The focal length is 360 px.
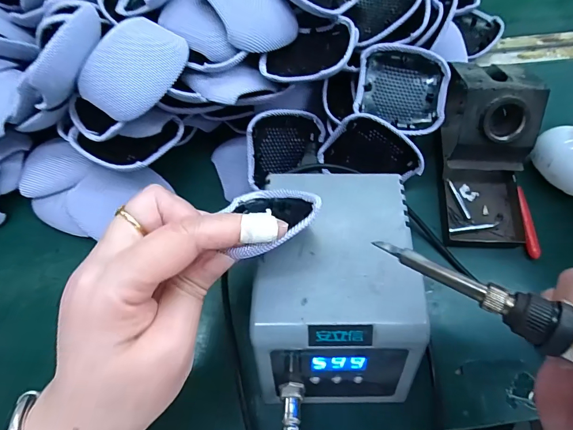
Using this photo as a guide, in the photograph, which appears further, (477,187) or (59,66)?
(477,187)

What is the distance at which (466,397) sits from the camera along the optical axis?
28.1 cm

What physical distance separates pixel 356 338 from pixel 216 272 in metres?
0.097

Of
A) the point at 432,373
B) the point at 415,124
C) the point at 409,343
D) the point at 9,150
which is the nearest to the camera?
the point at 409,343

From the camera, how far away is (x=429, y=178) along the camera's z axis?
35.5cm

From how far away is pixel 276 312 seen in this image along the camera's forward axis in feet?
0.745

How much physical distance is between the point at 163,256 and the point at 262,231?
46 mm

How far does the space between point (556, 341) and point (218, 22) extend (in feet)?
0.984

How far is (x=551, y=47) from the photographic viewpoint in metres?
0.404

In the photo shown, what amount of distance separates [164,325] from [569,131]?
0.362 metres

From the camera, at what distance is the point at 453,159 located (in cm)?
31.5

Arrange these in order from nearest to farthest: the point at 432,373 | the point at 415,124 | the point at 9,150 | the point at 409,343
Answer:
1. the point at 409,343
2. the point at 432,373
3. the point at 415,124
4. the point at 9,150

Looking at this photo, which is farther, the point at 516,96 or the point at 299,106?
the point at 299,106

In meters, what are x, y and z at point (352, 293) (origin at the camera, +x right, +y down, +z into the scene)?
(0.043, 0.050, 0.229)

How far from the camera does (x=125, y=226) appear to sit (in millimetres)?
184

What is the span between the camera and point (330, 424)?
0.286 meters

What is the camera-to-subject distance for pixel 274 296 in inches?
9.11

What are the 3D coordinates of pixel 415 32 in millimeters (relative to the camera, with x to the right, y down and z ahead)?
(113, -160, 305)

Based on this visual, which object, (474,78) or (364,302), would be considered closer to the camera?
(364,302)

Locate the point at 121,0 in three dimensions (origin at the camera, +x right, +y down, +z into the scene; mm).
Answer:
(-143, -187, 327)

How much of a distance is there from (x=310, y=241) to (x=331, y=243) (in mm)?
15

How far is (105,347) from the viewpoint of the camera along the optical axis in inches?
6.19

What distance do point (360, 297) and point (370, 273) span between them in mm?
17
